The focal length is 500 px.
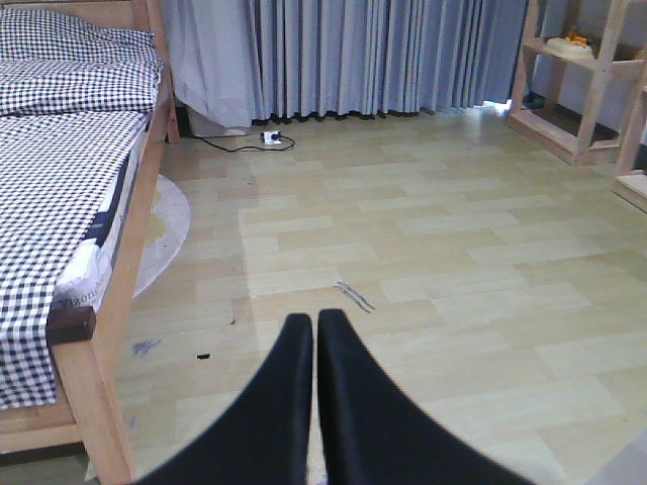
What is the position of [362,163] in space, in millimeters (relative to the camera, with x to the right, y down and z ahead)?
(252, -303, 2558)

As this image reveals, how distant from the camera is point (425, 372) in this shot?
133.8 cm

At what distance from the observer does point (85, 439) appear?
965 mm

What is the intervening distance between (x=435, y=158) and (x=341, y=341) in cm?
263.0

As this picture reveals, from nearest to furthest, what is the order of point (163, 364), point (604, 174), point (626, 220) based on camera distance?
1. point (163, 364)
2. point (626, 220)
3. point (604, 174)

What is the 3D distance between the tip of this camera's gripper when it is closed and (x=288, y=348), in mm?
24

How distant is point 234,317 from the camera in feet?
4.993

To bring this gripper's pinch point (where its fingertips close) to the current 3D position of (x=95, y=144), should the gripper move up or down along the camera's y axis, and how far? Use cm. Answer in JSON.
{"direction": "up", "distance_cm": 24.7}

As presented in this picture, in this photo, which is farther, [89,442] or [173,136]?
[173,136]

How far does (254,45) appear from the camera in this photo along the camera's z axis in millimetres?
2825

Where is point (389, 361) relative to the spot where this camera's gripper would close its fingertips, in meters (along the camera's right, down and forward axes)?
(0.208, 0.347, 1.251)

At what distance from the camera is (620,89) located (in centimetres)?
260.1

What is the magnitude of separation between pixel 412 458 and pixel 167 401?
130.6cm

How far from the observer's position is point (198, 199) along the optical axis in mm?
2210

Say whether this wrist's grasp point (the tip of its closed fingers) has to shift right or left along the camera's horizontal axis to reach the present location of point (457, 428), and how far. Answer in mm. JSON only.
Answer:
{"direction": "right", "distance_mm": 338}

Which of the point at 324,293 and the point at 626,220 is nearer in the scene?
the point at 324,293

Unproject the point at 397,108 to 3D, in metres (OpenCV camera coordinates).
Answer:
(0.534, -0.719, 3.168)

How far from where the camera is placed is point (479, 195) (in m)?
2.243

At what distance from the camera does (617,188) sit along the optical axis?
7.409 ft

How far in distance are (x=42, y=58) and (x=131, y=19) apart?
52.2 cm

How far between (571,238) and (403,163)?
0.897 m

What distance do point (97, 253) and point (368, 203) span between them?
1.369 meters

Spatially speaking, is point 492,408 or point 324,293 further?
point 324,293

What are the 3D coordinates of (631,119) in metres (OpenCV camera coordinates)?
(1.388, -0.451, 2.211)

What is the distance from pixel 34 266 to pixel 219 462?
97.0 centimetres

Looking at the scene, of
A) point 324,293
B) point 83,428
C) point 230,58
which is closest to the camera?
point 83,428

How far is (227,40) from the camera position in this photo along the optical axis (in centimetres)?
268.1
